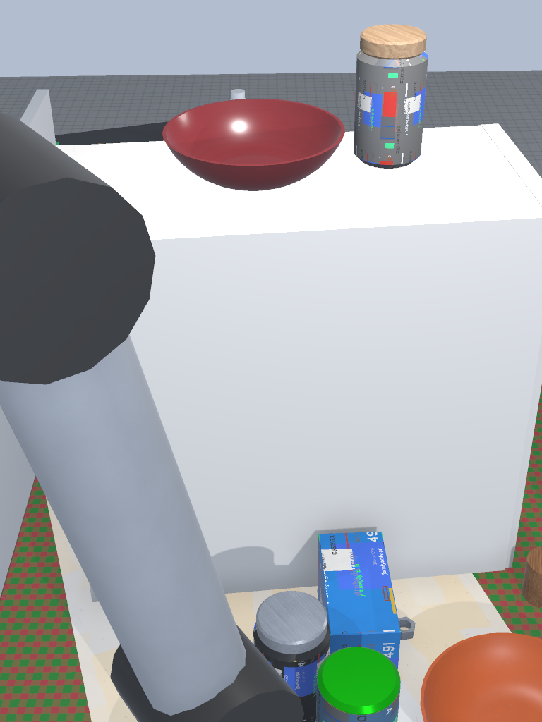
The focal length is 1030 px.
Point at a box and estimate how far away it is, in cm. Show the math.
Pixel: (358, 592)
Edge pixels: (324, 608), (393, 595)
Apparent size = sqrt((393 - 324)^2 + (608 - 595)^2) = 70 px
Physical size: about 6.5 cm
Distance from the camera = focal length * physical size / apparent size = 1030 * 6.5 / 70 = 95.6 cm
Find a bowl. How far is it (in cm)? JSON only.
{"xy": [253, 142], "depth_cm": 96.9}
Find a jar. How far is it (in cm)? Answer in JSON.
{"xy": [294, 641], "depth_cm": 85.6}
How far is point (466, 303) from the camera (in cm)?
89.0
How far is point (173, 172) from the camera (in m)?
0.938
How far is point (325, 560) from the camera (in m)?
0.977
